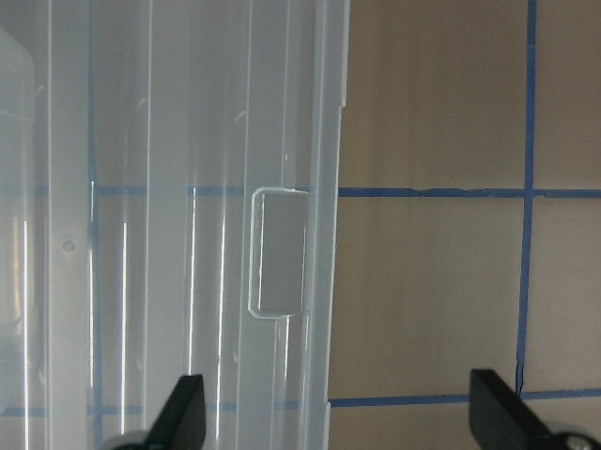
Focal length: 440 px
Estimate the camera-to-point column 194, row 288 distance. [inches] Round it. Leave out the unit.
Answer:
19
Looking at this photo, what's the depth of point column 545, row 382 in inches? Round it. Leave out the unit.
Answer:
20
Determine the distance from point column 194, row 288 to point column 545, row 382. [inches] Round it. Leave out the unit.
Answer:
17
